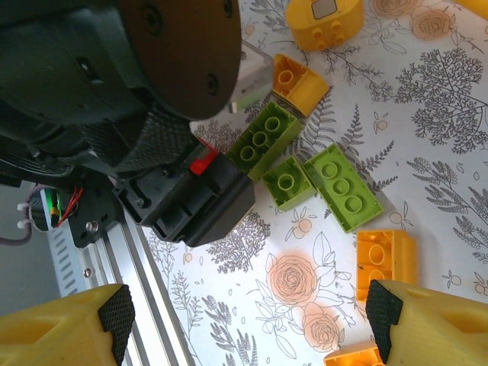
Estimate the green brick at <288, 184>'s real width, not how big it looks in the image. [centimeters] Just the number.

3

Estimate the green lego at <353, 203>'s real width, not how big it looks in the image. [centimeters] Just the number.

3

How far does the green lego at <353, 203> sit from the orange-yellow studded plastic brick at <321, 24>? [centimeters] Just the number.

15

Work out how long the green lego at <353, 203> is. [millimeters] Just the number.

64

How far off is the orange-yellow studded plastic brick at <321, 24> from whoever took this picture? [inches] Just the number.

10

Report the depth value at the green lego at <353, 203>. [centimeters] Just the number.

22

